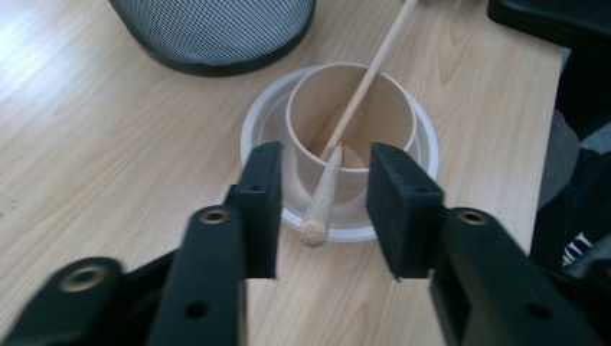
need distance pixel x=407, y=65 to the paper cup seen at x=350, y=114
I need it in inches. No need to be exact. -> That's roughly 6 in.
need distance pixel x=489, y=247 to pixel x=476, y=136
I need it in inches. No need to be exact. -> That's roughly 9 in.
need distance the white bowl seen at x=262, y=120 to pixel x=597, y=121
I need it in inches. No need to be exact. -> That's roughly 17 in.
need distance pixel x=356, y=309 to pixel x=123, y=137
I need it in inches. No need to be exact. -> That's roughly 9 in.
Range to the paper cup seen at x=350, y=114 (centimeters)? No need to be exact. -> Depth: 20 cm.
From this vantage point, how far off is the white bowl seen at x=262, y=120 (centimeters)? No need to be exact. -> About 22 cm from the camera.
